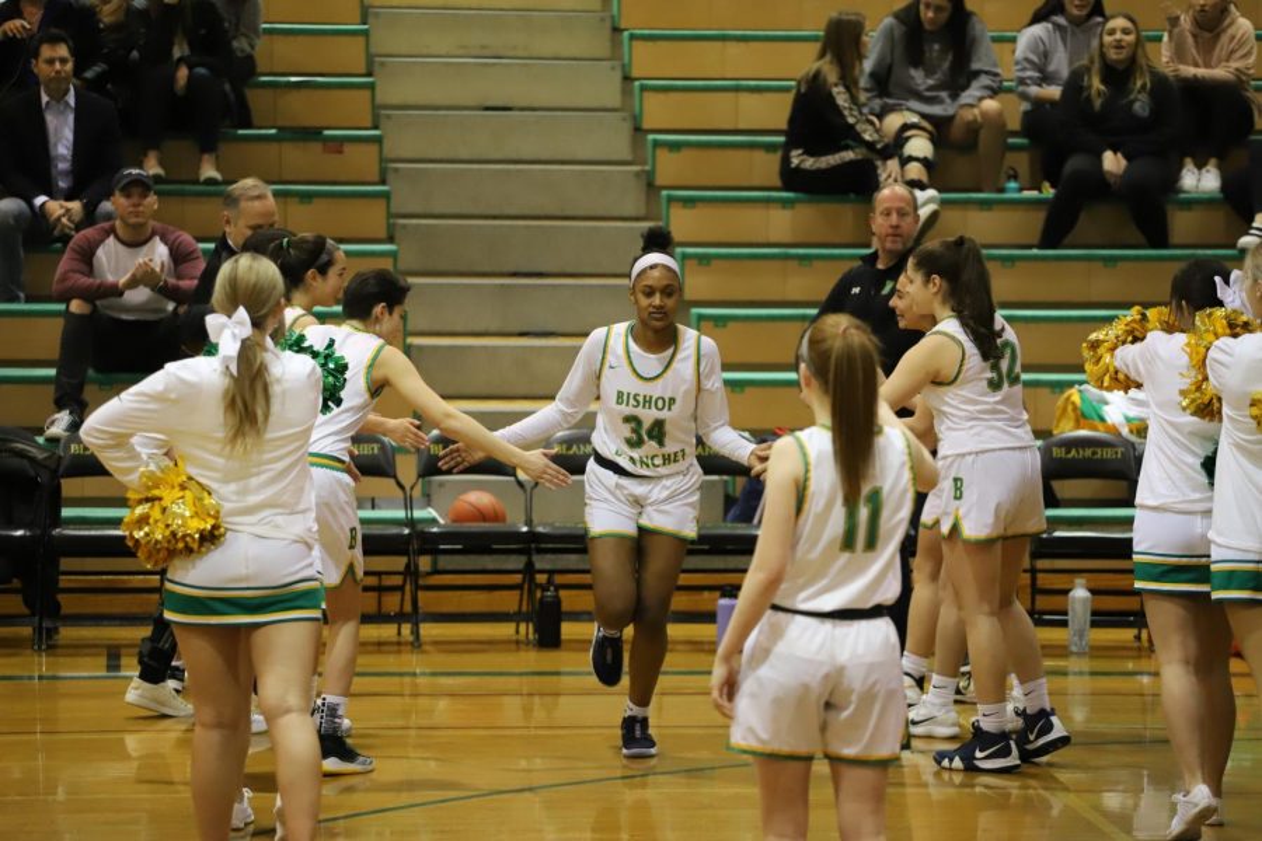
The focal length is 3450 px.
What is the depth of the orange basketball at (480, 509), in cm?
1770.3
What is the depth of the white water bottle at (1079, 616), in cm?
1653.1
